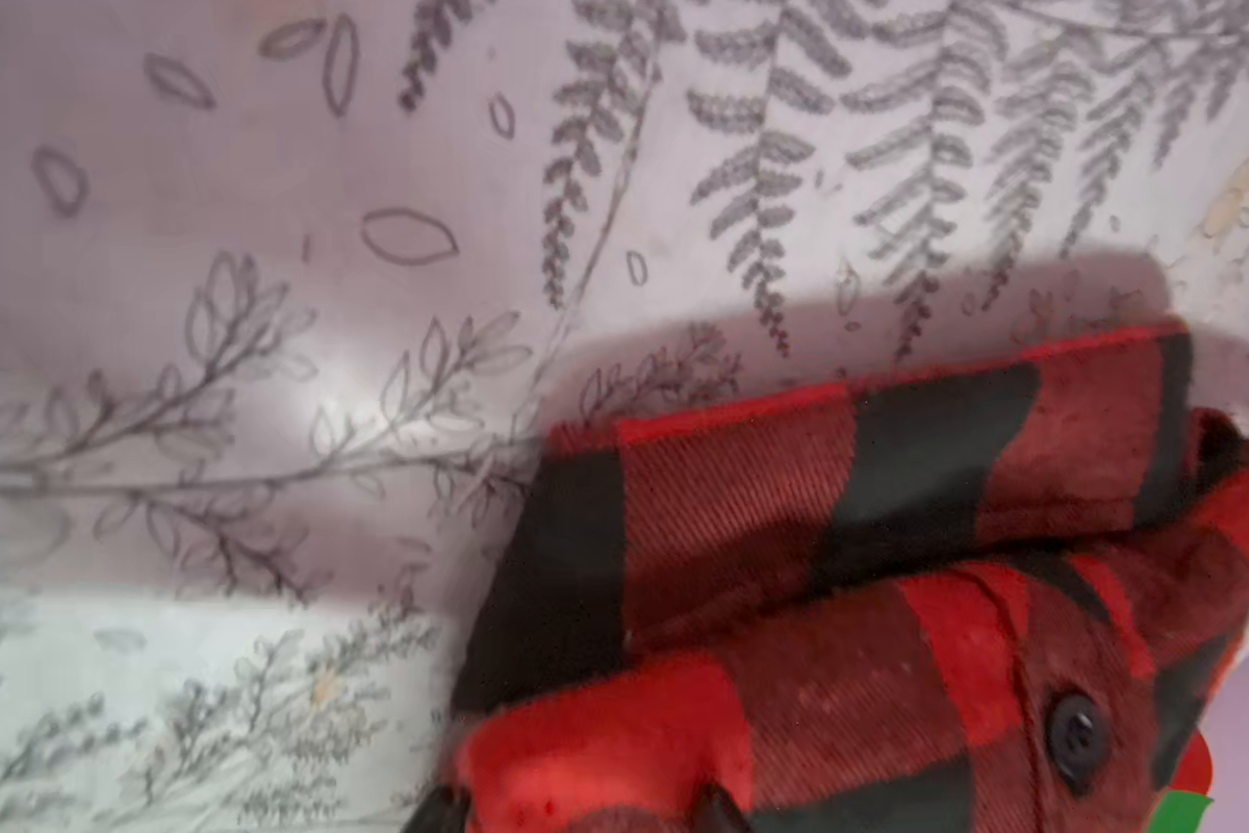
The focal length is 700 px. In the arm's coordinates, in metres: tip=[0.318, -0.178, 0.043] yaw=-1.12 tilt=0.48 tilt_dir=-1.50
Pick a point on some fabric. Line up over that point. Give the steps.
Fabric: pixel (813, 589)
Spot straight below the gripper: (577, 822)
Gap right in the picture: about 0.051 m
Gap up in the picture: about 0.003 m
Picture right, in the arm's axes = (cos(yaw), sin(yaw)) = (cos(-1.12), sin(-1.12)) = (0.436, -0.900)
Picture up, in the arm's axes = (-sin(yaw), cos(yaw)) = (0.900, 0.436)
Move = gap right * picture right + gap up * picture up = 0.051 * (0.436, -0.900) + 0.003 * (0.900, 0.436) = (0.025, -0.045) m
New position = tip + move = (0.318, -0.178) + (0.025, -0.045) = (0.343, -0.223) m
Length of the move = sqrt(0.025^2 + (-0.045)^2) = 0.051 m
Lined up to begin with (within 0.02 m)? 0.051 >= 0.02, so no
